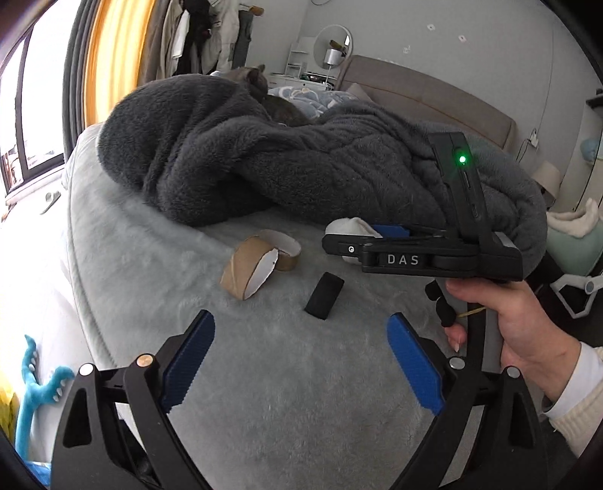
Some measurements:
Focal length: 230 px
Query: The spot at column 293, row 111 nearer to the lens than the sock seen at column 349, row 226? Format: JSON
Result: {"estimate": false}
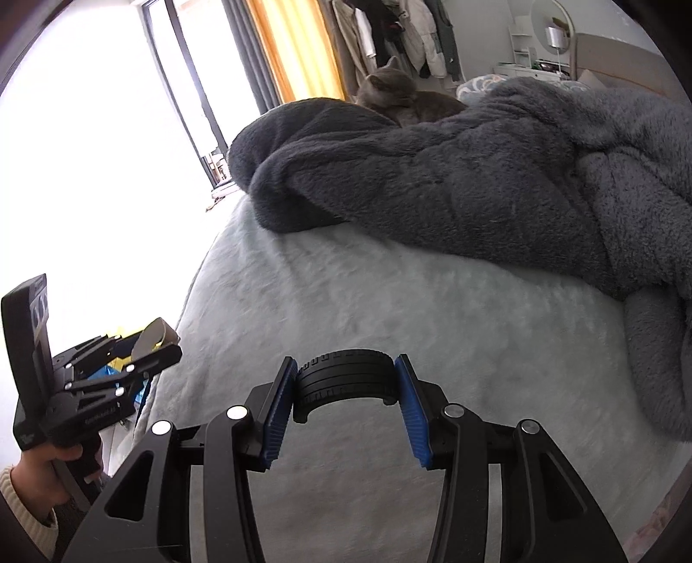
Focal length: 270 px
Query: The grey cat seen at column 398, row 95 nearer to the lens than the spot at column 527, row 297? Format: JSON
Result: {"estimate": false}
